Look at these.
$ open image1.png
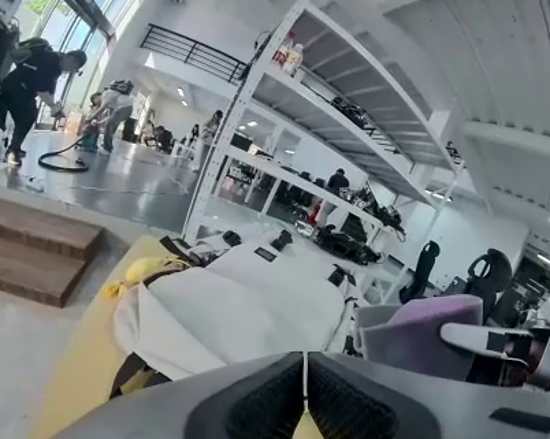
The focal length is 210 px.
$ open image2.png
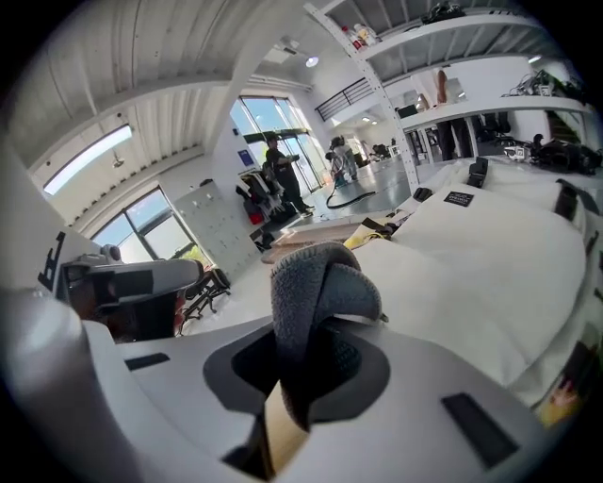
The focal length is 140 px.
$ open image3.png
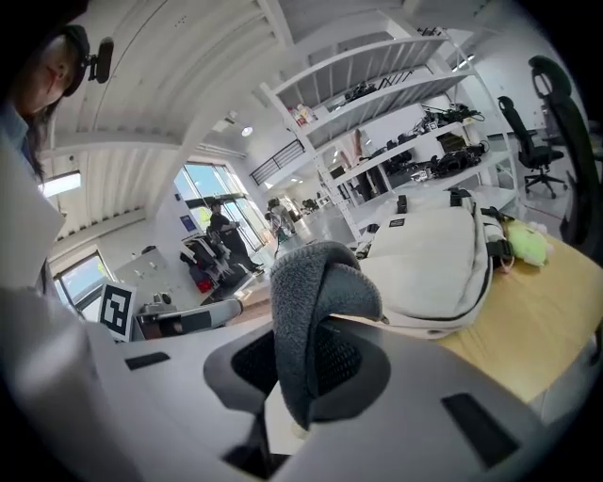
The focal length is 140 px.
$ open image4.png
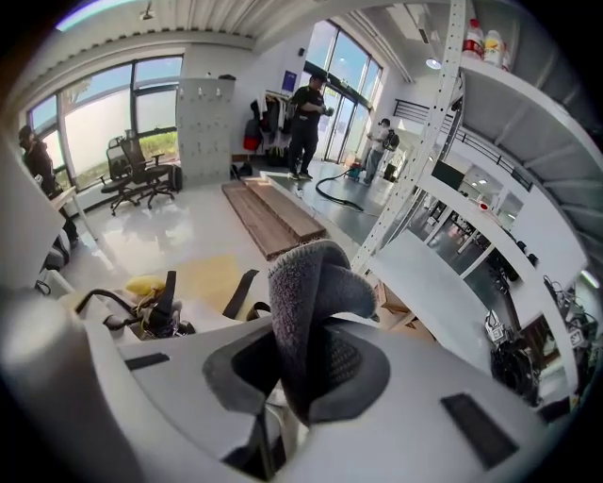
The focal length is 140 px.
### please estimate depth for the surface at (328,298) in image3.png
~81 millimeters

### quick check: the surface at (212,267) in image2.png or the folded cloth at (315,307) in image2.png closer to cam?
The folded cloth at (315,307) in image2.png

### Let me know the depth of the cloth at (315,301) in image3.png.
~76 millimeters

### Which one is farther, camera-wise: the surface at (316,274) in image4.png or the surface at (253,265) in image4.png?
The surface at (253,265) in image4.png

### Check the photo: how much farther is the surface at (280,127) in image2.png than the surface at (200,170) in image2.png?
~1801 millimeters

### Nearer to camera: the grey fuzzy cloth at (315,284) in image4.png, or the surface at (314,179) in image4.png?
The grey fuzzy cloth at (315,284) in image4.png

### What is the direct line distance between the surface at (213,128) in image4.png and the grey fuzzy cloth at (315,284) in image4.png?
~3016 millimeters

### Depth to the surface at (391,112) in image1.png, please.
~1438 millimeters

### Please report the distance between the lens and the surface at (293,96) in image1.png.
~1088 millimeters

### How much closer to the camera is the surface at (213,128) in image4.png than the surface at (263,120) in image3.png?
3247 millimeters

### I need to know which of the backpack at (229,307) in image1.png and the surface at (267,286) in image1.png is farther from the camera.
The surface at (267,286) in image1.png

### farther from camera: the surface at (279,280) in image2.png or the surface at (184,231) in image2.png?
The surface at (184,231) in image2.png

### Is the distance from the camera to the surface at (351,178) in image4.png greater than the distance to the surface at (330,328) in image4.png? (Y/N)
Y

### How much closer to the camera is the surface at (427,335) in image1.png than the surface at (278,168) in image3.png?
6162 millimeters

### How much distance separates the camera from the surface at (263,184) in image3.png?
~6760 millimeters

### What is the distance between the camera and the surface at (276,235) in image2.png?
~3089 millimeters

